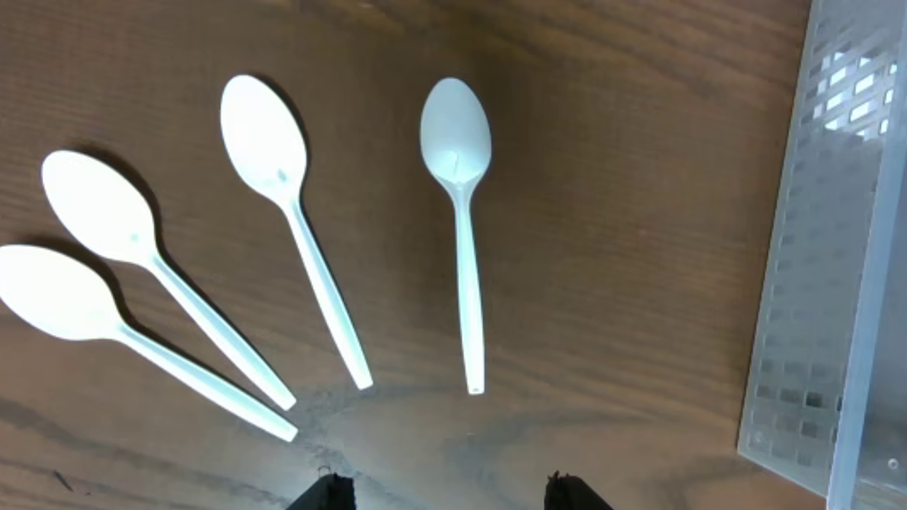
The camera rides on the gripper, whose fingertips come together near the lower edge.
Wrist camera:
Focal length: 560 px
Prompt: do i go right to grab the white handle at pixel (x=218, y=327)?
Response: no

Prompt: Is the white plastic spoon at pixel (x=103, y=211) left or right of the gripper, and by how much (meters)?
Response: 0.172 metres left

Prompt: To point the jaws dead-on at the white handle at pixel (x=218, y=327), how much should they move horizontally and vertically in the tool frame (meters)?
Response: 0.116 metres left, 0.062 metres down

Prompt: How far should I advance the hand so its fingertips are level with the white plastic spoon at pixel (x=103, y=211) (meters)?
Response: 0.200 metres

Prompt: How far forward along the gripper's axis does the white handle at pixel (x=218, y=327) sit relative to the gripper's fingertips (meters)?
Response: 0.180 metres

